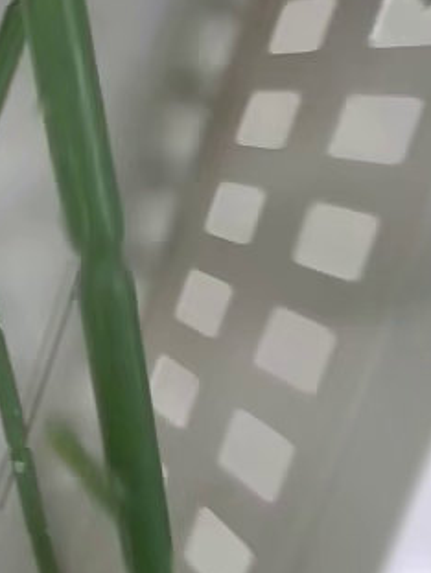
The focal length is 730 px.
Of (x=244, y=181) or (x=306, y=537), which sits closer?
(x=306, y=537)

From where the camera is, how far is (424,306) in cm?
13.9

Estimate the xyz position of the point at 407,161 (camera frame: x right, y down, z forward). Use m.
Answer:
(0.038, -0.025, 0.149)

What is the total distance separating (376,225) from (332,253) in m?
0.01

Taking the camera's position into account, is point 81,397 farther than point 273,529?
Yes

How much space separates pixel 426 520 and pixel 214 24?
0.14 m

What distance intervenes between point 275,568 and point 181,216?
3.76 inches

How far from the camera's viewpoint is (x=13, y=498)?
0.20 meters

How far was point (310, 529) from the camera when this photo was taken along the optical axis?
0.15m

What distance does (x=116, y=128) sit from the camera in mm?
194

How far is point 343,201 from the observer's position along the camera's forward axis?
0.16 m

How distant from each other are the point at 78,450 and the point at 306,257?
8.7cm

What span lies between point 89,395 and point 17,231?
51 mm

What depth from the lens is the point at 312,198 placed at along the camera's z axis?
0.552ft

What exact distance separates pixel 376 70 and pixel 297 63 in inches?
1.06

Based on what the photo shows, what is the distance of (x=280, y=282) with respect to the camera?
6.67 inches

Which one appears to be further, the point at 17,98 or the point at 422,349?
the point at 17,98

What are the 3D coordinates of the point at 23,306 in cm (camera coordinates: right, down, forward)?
(-5.1, 0.5, 18.9)

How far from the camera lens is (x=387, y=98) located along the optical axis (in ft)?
0.52

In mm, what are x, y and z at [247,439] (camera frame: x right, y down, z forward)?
(7, 35, 167)

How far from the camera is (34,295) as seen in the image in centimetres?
19.0
